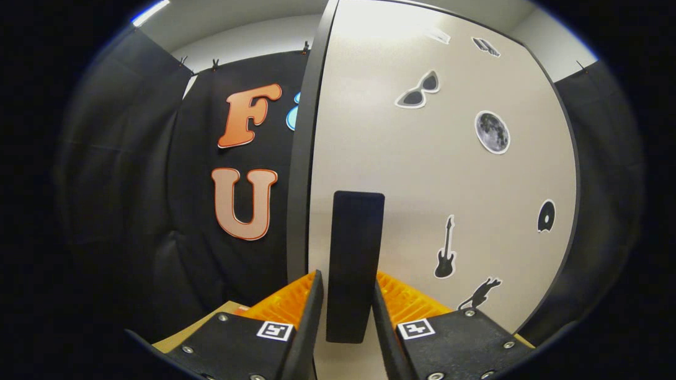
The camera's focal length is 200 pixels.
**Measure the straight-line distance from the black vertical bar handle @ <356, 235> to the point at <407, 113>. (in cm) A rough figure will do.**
Approximately 12cm.

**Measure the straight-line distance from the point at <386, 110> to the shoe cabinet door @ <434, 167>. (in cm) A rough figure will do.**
Approximately 7cm.

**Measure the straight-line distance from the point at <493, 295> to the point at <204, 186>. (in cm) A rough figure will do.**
Approximately 99cm.

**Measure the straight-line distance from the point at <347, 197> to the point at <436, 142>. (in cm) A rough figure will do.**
Approximately 10cm.

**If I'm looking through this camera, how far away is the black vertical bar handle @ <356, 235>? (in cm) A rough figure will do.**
Approximately 12cm.

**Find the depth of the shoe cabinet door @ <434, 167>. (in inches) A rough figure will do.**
Approximately 6in.

